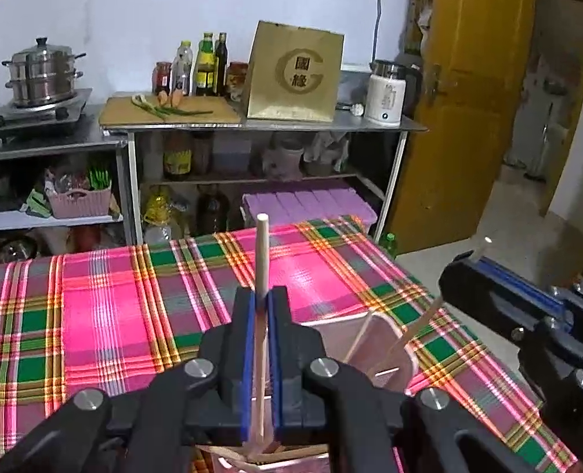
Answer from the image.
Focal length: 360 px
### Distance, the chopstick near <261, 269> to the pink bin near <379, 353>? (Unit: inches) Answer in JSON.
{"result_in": 7.9}

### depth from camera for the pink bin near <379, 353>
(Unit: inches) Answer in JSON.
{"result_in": 11.0}

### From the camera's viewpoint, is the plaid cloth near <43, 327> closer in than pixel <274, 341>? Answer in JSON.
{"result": false}

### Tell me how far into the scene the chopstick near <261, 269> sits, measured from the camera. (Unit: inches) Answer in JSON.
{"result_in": 4.6}

